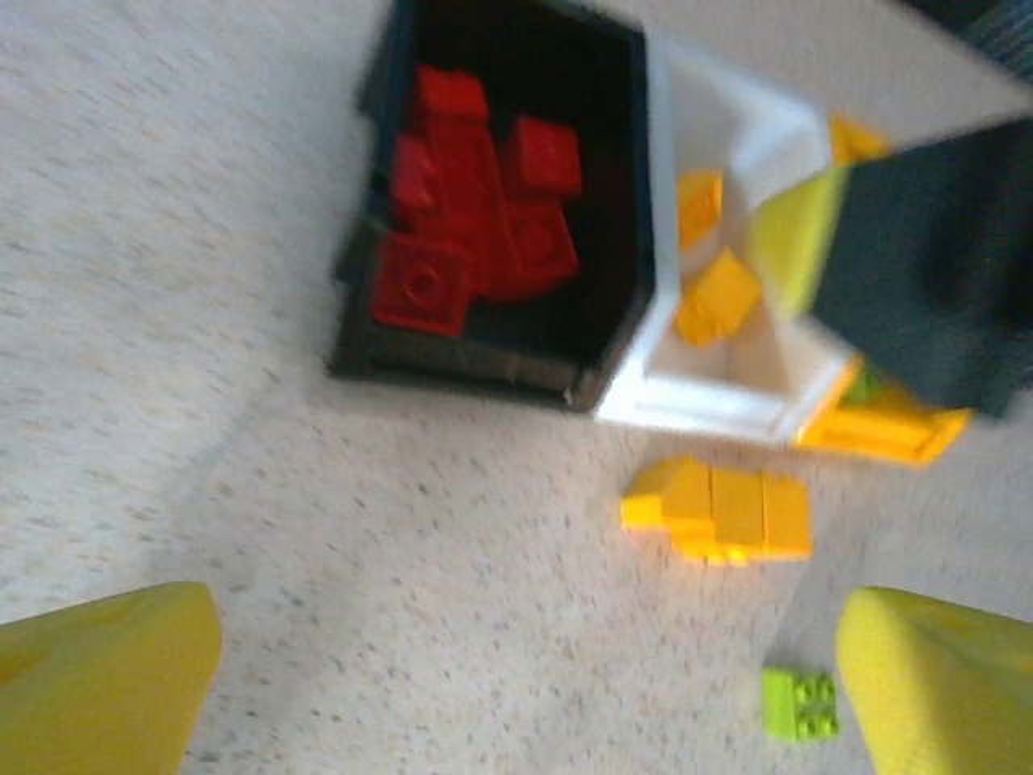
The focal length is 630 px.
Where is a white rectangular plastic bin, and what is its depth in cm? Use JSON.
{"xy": [730, 402], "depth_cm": 30.9}
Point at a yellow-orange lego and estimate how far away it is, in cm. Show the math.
Position in the image: (719, 299)
Edges: (681, 336), (748, 270)
Apparent size = √((748 − 681)² + (336 − 270)²) = 94 px
Actual size ≈ 5.1 cm
Distance from the camera = focal length × actual size ÷ apparent size = 630 × 5.1 ÷ 94 = 34.2 cm
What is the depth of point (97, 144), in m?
0.252
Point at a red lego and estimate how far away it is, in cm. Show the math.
Position in the image: (539, 154)
Edges: (500, 155), (578, 160)
Apparent size = √((578 − 500)² + (160 − 155)²) = 78 px
Actual size ≈ 3.7 cm
Distance from the camera = focal length × actual size ÷ apparent size = 630 × 3.7 ÷ 78 = 29.9 cm
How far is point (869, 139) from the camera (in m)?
0.354
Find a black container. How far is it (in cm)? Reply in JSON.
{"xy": [560, 63], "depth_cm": 30.4}
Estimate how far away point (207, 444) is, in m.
0.243
